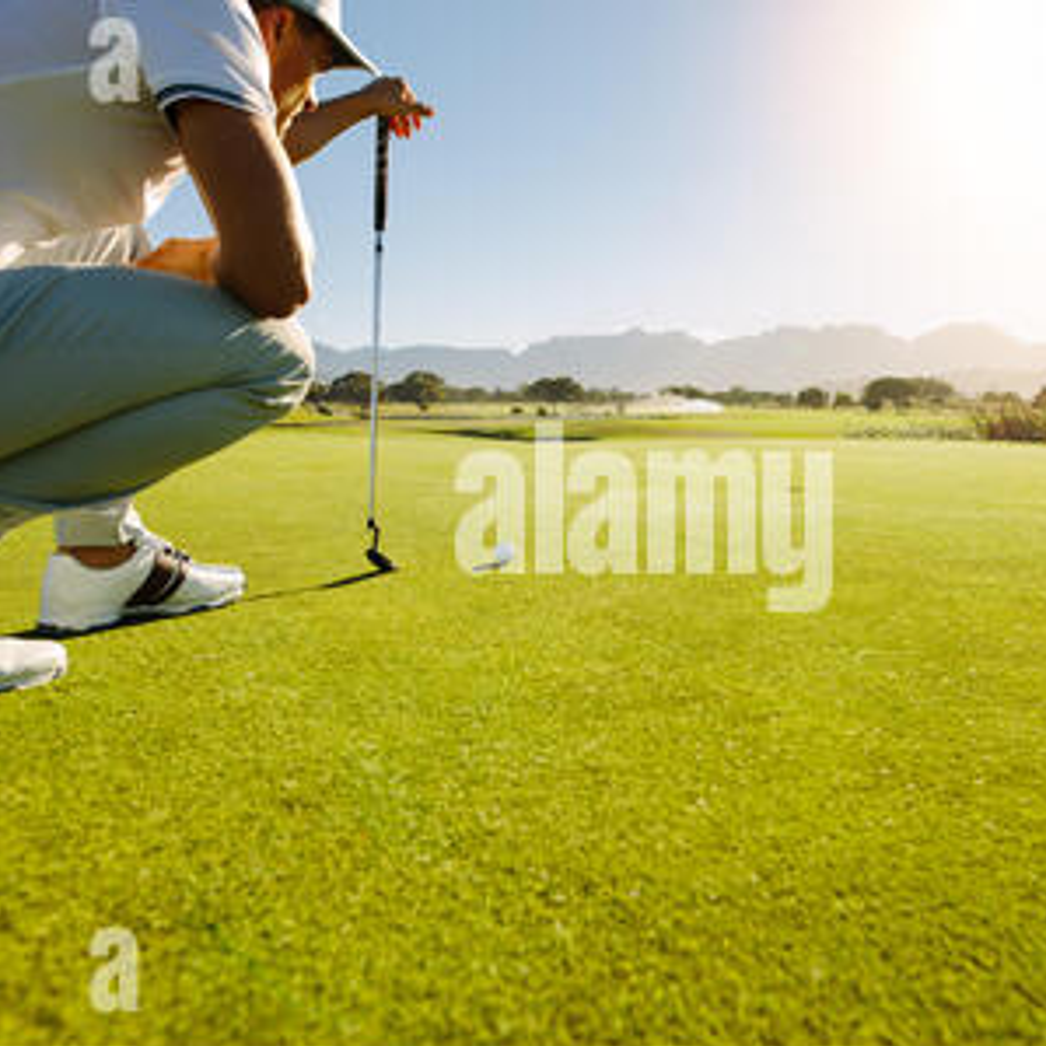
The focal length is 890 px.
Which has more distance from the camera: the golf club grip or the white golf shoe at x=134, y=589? The golf club grip.
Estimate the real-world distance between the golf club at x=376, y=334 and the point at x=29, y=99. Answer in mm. 995 millimetres.
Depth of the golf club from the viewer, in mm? 1844 millimetres.
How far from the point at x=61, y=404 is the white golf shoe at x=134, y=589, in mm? 346 millimetres.
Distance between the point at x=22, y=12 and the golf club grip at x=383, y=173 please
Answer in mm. 981 millimetres.
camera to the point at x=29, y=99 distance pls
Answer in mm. 850 millimetres.
